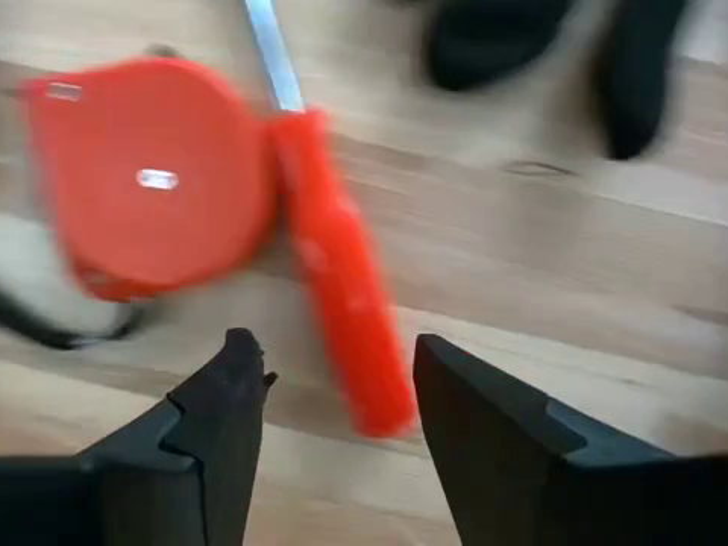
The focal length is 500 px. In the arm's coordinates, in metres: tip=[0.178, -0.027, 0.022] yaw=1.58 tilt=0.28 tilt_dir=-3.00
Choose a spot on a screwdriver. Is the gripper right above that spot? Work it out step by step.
Screwdriver: at (328, 234)
Where the gripper would land: (343, 339)
Gap right in the picture ≈ -0.004 m
Gap up in the picture ≈ 0.027 m
Picture right, in the arm's axes = (cos(yaw), sin(yaw)) = (cos(1.58), sin(1.58)) = (-0.009, 1.000)
Picture up, in the arm's axes = (-sin(yaw), cos(yaw)) = (-1.000, -0.009)
Move = gap right · picture right + gap up · picture up = -0.004 · (-0.009, 1.000) + 0.027 · (-1.000, -0.009) = (-0.027, -0.004) m
Target = tip + move = (0.178, -0.027) + (-0.027, -0.004) = (0.151, -0.031) m
Length of the move = √((-0.027)² + (-0.004)²) = 0.027 m
Lined up (within 0.02 m)? 0.027 ≥ 0.02, so no
